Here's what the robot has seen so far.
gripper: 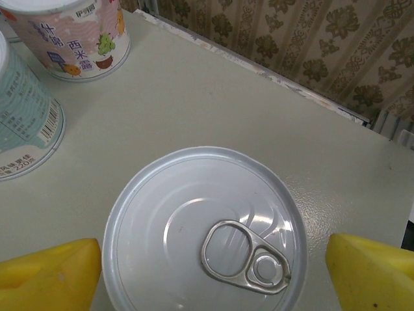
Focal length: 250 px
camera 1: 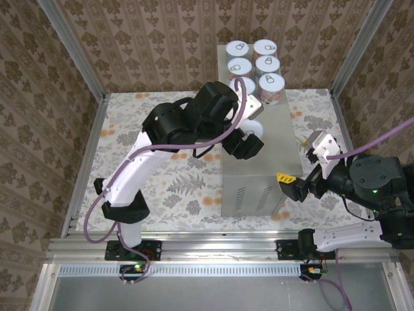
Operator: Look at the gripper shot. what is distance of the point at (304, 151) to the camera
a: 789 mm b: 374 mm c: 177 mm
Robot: c
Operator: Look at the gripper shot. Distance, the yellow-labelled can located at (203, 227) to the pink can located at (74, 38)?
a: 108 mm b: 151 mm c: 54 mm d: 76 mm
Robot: b
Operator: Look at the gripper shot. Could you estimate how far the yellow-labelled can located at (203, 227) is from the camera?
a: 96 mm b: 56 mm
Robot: a
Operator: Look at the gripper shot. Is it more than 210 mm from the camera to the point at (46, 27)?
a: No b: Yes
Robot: a
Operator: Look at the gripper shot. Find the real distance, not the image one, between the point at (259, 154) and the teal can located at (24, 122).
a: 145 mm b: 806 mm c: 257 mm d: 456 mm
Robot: a
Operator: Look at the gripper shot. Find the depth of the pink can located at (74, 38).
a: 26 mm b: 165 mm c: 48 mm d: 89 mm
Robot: b
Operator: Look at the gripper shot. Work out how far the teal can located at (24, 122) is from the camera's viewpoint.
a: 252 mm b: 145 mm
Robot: b
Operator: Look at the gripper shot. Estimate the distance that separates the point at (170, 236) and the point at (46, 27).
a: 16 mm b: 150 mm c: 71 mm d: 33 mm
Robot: b
